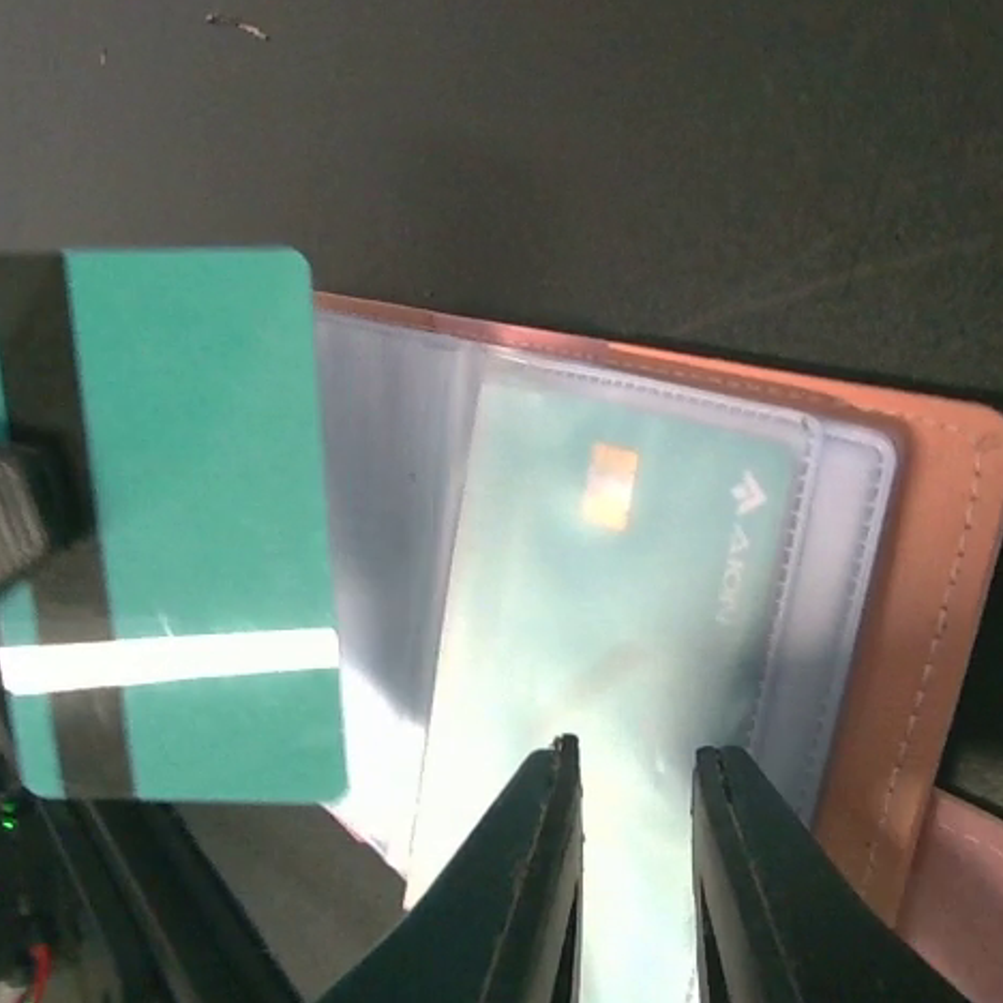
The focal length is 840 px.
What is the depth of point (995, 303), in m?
0.09
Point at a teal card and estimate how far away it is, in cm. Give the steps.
Pixel: (172, 659)
Edge pixels: (126, 254), (166, 799)
Span in the image = √((166 - 126)² + (799 - 254)²) = 546 px
Physical span ≈ 8.5 cm
Distance = focal length × physical span / span in the image = 840 × 8.5 / 546 = 13.1 cm
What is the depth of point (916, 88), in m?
0.09
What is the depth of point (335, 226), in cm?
18.2
